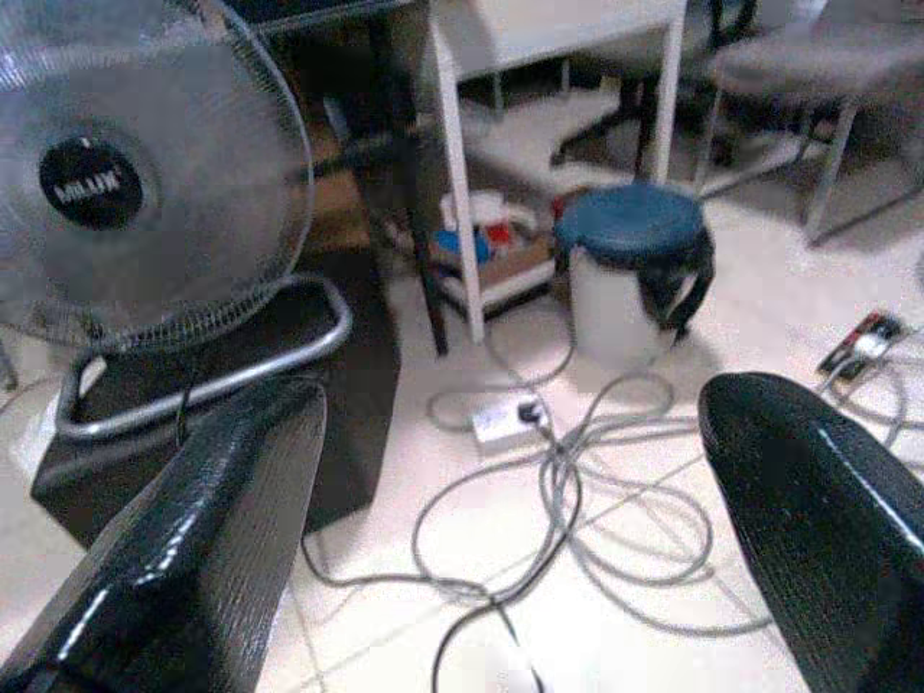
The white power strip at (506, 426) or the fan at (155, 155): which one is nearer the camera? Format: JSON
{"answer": "fan"}
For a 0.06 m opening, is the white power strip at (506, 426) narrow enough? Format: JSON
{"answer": false}
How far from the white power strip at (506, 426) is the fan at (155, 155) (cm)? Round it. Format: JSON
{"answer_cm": 67}
